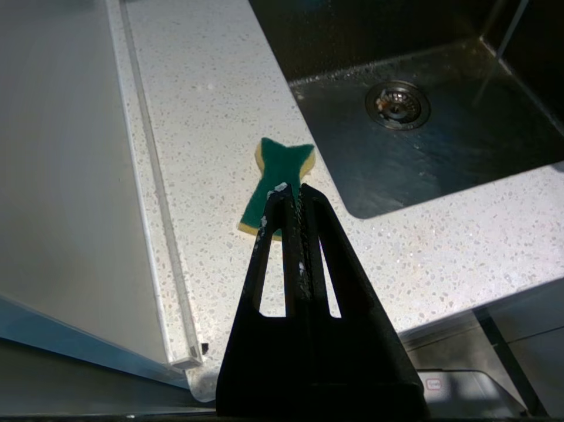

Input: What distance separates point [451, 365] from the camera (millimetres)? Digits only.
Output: 1147
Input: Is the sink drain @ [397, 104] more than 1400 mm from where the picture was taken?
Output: Nope
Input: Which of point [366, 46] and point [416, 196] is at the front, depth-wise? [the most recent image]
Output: point [416, 196]
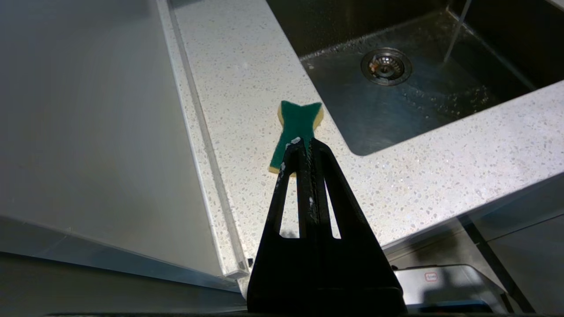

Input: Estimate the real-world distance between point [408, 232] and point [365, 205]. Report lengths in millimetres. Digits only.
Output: 49
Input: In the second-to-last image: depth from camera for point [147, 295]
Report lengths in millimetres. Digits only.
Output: 234
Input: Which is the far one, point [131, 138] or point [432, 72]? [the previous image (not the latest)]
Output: point [432, 72]
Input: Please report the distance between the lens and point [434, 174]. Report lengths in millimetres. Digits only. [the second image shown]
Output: 318
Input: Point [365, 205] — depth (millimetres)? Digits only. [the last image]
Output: 307
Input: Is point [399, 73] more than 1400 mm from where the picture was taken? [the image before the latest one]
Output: Nope
